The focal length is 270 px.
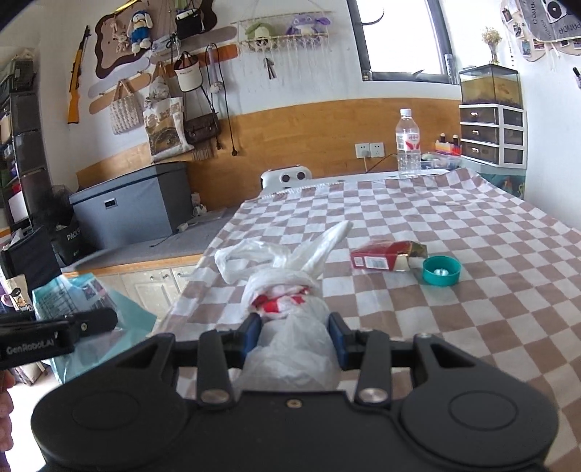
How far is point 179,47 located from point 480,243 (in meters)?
1.777

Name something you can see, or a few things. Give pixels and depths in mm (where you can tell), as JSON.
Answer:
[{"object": "knotted white plastic bag", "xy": [287, 327]}, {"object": "checkered tablecloth", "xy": [454, 225], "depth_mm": 440}]

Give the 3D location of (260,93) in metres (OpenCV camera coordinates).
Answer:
(-0.215, -0.921, 1.372)

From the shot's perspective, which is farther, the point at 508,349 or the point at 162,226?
the point at 162,226

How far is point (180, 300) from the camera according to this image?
31.6 cm

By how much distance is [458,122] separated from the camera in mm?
1365

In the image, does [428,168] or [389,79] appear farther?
[389,79]

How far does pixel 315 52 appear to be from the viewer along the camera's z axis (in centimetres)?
125.8

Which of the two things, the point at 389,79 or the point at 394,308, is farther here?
the point at 389,79

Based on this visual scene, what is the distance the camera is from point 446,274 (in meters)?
0.308

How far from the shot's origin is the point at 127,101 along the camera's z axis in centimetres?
131.5

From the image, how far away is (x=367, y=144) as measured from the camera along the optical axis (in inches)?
57.90

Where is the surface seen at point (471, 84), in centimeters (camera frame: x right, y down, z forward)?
(88.8, -85.1, 96.1)

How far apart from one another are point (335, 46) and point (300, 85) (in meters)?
0.341

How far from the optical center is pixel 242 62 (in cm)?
128.4

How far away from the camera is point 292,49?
4.089ft

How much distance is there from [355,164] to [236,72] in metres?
0.914

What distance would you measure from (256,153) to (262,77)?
0.468m
